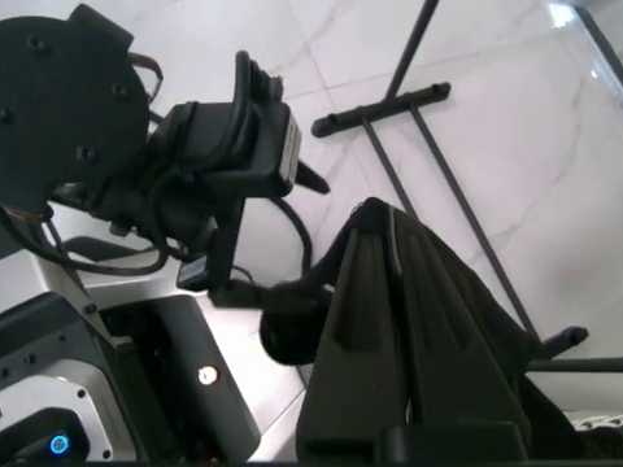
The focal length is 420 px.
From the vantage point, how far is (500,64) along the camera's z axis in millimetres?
1183

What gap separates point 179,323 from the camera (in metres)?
0.666

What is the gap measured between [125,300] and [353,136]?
0.656m

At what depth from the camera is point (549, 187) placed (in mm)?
1079

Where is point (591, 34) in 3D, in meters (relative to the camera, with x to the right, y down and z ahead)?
(0.879, -0.628, 1.234)

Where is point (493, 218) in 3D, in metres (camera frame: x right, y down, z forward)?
(0.466, -0.038, 1.036)

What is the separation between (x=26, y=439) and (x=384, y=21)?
1.212 m

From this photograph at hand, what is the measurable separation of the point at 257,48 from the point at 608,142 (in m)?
1.027

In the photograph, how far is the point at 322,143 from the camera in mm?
1049

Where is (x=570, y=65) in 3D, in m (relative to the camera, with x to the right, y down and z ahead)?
(0.790, -0.515, 1.208)

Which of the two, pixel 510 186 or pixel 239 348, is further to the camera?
pixel 510 186

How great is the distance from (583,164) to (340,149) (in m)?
0.693

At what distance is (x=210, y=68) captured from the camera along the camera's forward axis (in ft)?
3.568

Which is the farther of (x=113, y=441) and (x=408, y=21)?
(x=408, y=21)

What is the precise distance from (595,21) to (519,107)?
0.428 metres

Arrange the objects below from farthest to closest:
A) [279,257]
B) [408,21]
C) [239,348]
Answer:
[408,21] → [279,257] → [239,348]

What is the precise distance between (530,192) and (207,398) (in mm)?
925

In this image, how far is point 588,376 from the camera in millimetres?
941

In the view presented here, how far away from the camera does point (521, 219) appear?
3.422 ft

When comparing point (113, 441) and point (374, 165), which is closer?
point (113, 441)

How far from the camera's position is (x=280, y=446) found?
2.016 feet

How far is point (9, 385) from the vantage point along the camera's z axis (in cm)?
42.0

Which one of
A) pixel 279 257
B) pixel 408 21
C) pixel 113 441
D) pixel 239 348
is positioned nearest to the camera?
pixel 113 441
